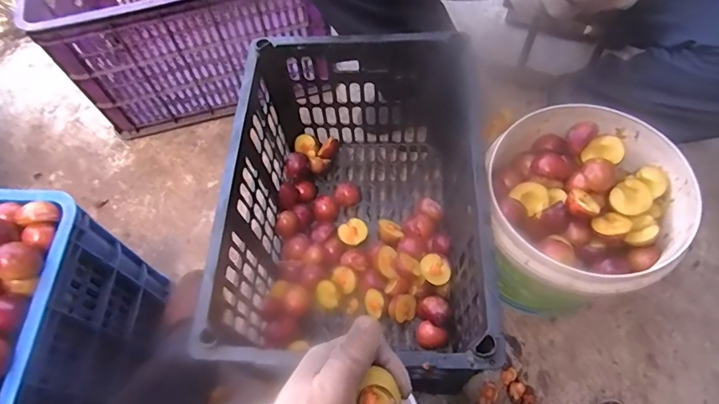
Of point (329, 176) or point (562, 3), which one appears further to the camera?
point (329, 176)

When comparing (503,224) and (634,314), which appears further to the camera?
(634,314)

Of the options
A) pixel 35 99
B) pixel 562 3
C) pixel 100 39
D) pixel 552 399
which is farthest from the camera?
pixel 35 99

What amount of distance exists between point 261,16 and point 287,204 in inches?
13.87

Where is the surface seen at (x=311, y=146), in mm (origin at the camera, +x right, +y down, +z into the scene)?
(-97, -110, 887)

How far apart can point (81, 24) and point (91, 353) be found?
1.767ft

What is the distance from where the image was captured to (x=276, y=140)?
79.4 cm

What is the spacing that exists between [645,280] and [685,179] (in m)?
0.16

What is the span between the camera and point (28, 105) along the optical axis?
104.0 cm

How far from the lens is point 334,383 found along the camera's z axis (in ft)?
0.91

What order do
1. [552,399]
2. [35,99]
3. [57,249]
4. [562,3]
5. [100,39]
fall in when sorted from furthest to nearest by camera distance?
[35,99], [100,39], [552,399], [562,3], [57,249]

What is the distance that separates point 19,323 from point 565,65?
112.9 cm

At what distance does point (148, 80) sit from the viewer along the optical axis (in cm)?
87.3

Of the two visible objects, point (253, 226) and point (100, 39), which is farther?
point (100, 39)

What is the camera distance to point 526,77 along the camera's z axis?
896mm

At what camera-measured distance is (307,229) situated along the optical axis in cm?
83.7

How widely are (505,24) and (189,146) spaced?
80.7cm

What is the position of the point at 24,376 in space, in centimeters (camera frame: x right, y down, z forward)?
(-35.8, 18.8, 45.9)

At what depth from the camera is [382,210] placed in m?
0.85

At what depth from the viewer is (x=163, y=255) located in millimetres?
858

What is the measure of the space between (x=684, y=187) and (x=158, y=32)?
2.813ft

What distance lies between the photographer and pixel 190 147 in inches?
38.89

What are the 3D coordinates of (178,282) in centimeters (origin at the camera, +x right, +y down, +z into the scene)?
(-33.5, 15.0, 80.6)
